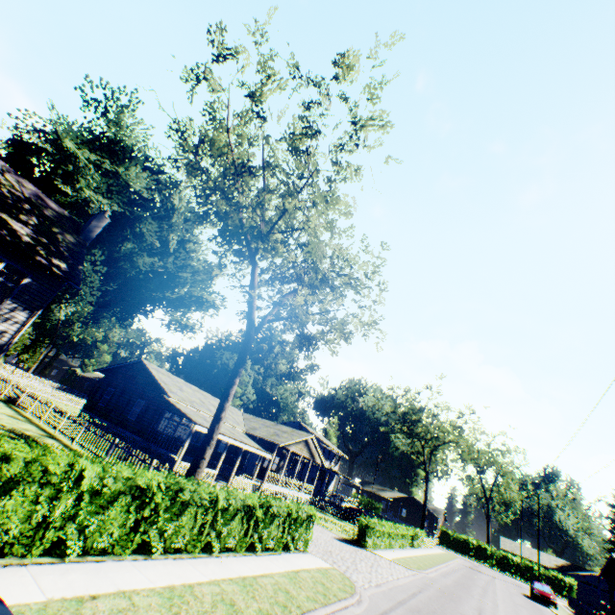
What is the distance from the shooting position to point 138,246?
44.1 meters

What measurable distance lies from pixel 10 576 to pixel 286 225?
14.9 metres

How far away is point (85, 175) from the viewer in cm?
3291

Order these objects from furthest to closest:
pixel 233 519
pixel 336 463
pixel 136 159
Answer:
pixel 336 463
pixel 136 159
pixel 233 519

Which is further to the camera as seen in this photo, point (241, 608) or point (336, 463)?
point (336, 463)

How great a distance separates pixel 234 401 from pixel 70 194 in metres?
39.5

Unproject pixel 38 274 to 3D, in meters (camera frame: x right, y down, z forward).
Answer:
(-11.88, -1.47, 13.60)

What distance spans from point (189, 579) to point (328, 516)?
29952 millimetres

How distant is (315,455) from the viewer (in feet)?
115

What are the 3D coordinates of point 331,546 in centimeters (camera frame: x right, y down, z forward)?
(140, 1416, 1823)

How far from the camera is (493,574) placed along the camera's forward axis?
4250 centimetres

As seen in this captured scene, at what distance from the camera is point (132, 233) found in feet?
141

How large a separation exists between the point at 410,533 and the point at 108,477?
1411 inches

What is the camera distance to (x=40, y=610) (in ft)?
15.4

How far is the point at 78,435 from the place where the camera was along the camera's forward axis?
58.5 ft

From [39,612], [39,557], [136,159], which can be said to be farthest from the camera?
[136,159]

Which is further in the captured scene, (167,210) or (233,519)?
(167,210)

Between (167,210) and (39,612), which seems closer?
(39,612)

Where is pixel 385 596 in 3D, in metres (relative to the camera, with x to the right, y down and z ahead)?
(3.23, 11.91, 12.68)

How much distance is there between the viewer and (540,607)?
2770 centimetres

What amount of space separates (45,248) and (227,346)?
62.1 m

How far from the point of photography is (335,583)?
11.4m

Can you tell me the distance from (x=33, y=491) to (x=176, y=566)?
4163 mm
